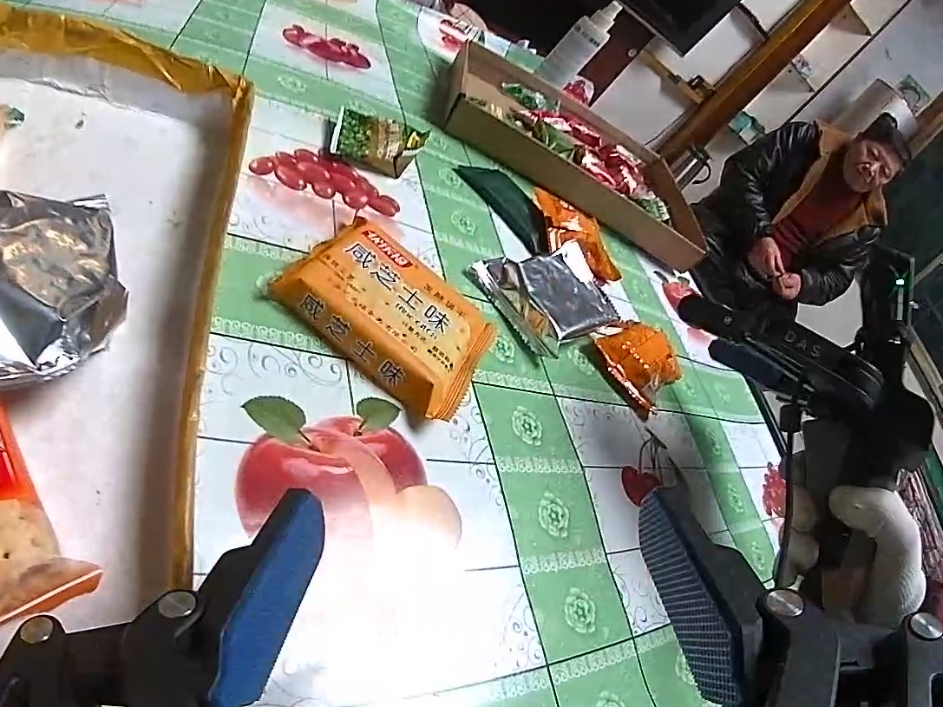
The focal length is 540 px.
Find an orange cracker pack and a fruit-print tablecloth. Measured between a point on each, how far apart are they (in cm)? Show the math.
Orange cracker pack: pixel (382, 314), depth ~ 23.1 cm
Fruit-print tablecloth: pixel (551, 513), depth ~ 24.6 cm
Difference in the image plane ~ 12.1 cm
Depth difference = 24.6 - 23.1 = 1.5 cm
Total distance = sqrt(difference in the image plane**2 + depth difference**2) = sqrt(12.1**2 + 1.5**2) = 12.2 cm
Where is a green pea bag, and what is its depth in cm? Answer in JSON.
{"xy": [377, 135], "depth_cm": 32.0}
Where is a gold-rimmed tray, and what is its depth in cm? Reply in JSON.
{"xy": [153, 363], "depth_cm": 16.9}
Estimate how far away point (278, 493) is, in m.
0.175
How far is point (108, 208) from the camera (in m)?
0.187
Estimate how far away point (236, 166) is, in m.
0.199
